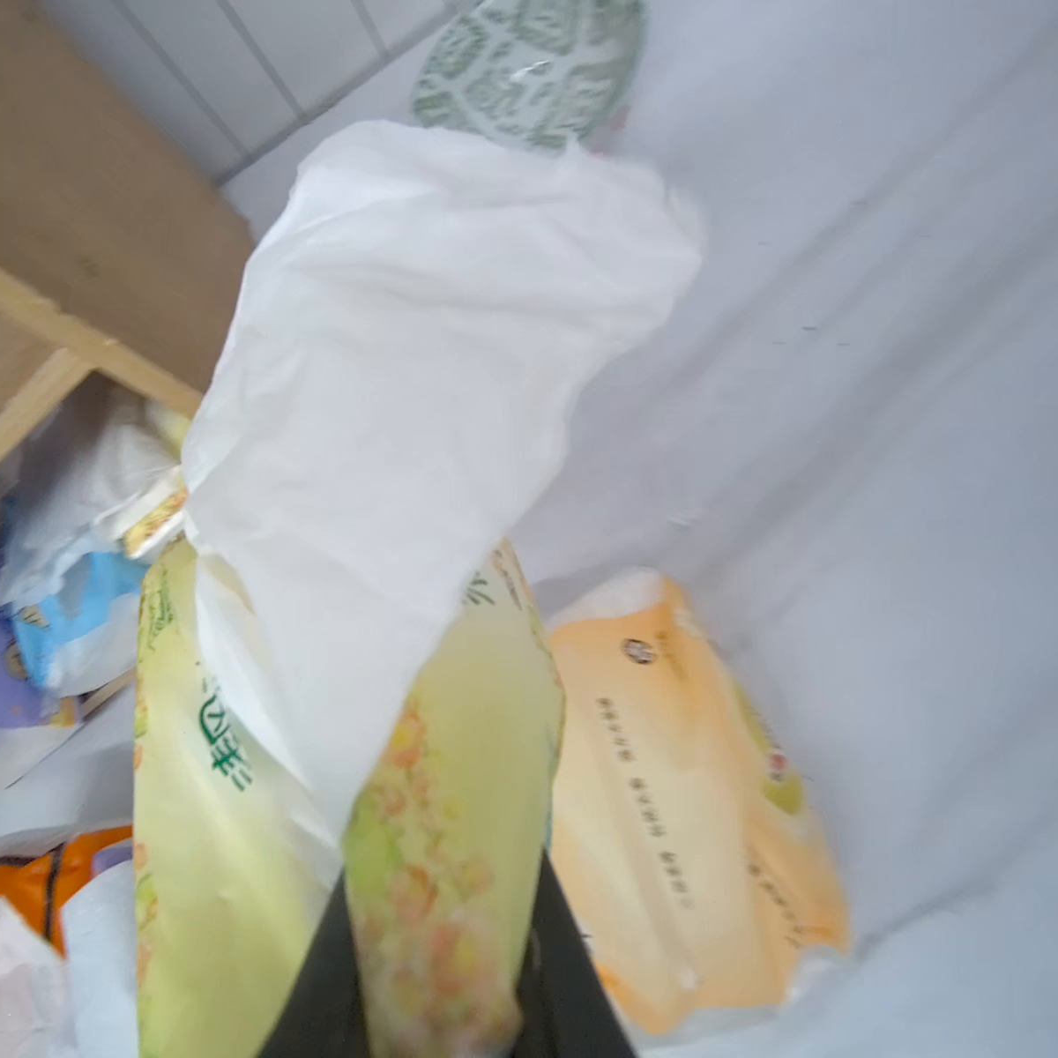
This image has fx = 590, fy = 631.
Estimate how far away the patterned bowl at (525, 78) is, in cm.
35.3
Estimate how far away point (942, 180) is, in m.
0.29
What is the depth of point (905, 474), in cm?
25.8
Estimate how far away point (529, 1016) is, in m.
0.07
